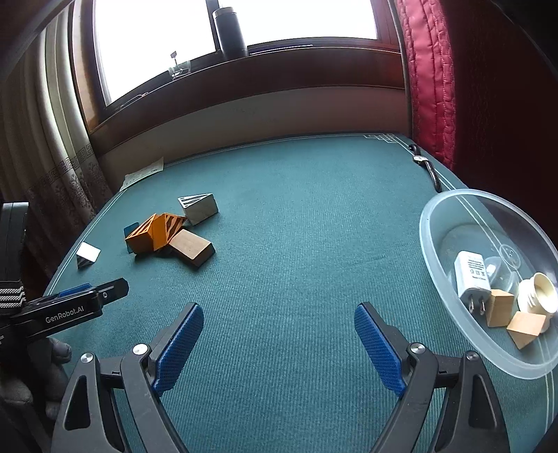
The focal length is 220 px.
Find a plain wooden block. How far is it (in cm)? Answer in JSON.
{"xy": [192, 247], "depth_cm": 21.7}
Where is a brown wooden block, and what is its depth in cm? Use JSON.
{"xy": [140, 239], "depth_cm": 23.5}
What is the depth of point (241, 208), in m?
0.280
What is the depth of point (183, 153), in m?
0.549
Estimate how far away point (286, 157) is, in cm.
38.6
